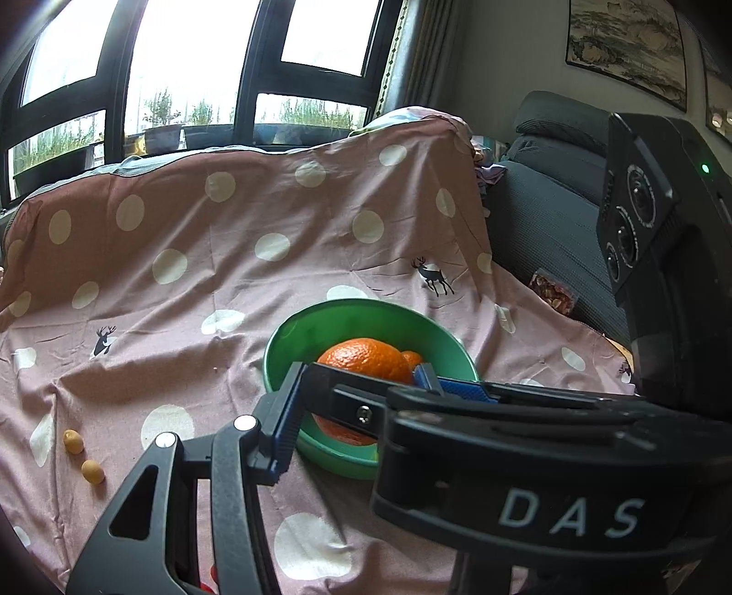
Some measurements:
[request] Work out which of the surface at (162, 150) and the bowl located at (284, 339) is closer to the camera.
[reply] bowl located at (284, 339)
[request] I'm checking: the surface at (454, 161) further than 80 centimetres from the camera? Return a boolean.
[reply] False
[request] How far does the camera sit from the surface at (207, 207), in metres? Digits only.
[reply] 0.45
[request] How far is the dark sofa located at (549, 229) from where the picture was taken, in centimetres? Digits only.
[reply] 59
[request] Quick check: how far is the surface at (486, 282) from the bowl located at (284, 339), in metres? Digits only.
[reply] 0.48
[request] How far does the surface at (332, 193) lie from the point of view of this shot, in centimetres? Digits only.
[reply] 56
